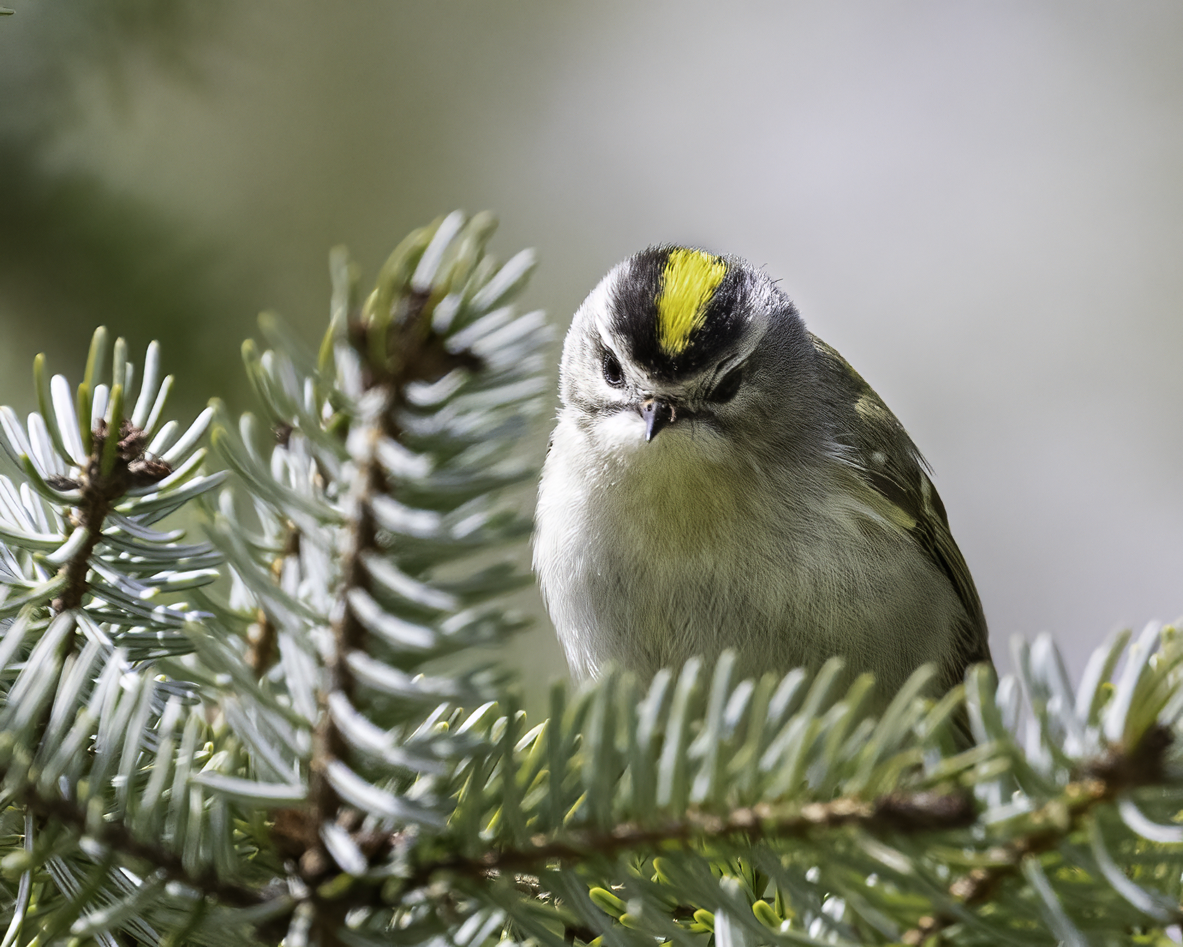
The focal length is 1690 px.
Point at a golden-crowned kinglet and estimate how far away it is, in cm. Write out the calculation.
Pixel: (736, 491)
Edge pixels: (569, 331), (946, 687)
Size in the image = sqrt((946 - 569)^2 + (687 - 331)^2) = 519 px
True size: about 4.3 cm
Distance from the camera = focal length * true size / size in the image = 1690 * 4.3 / 519 = 14.0 cm
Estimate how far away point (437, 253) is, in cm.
7.8
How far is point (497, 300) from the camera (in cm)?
7.9
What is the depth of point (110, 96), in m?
0.14
